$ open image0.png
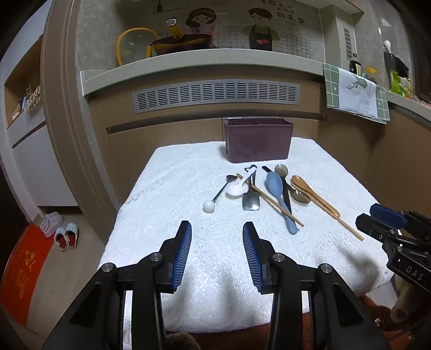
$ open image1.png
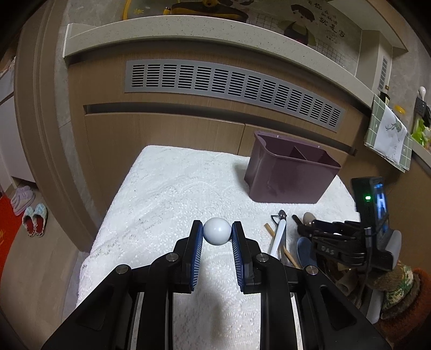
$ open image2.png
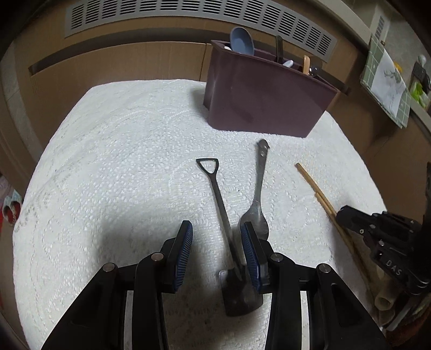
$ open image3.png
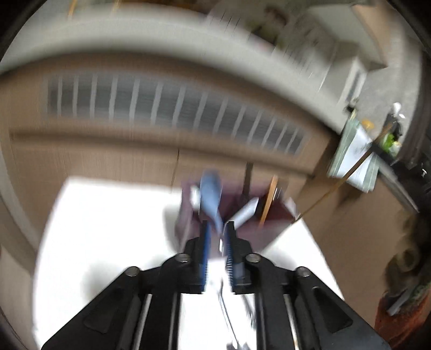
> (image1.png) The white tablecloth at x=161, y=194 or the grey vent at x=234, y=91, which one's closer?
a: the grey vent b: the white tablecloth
b
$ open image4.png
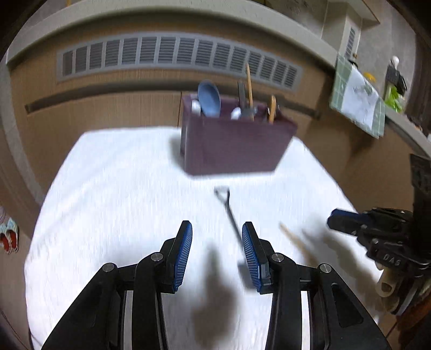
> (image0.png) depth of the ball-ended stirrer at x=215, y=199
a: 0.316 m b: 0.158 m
a
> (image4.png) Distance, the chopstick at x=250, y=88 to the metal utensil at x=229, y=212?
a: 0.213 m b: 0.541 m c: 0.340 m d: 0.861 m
a
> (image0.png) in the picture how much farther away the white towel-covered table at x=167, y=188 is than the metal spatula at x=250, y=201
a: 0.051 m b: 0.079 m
a
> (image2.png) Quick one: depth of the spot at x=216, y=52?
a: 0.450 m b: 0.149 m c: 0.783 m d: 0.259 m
b
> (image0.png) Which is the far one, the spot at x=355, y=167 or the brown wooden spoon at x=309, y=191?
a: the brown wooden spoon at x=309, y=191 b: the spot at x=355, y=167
b
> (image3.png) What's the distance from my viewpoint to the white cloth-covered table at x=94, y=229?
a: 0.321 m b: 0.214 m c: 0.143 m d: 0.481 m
b
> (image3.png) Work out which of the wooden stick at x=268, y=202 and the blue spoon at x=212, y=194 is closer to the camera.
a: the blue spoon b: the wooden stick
a
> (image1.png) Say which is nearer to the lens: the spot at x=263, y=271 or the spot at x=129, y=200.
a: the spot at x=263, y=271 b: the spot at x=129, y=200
a
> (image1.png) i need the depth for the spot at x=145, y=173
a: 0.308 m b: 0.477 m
a
